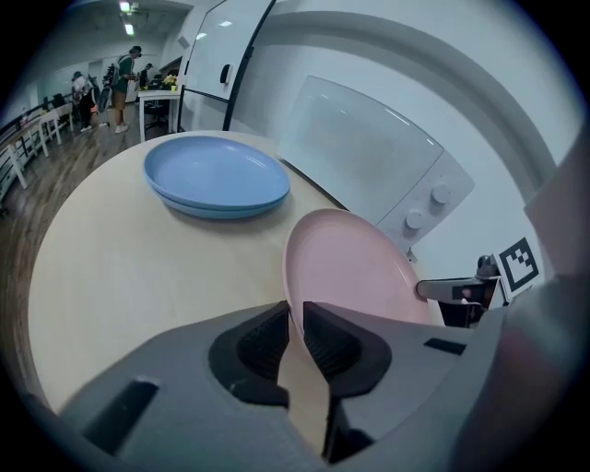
* **the spot at 317,229 distance to camera:** 19 centimeters.
* **the spot at 235,173 depth:** 26 centimeters.
* **the spot at 323,287 depth estimate:** 15 centimeters.
* **the spot at 195,307/the spot at 364,189 closer to camera:** The spot at 195,307.
* **distance camera to the spot at 187,208:** 14 centimeters.
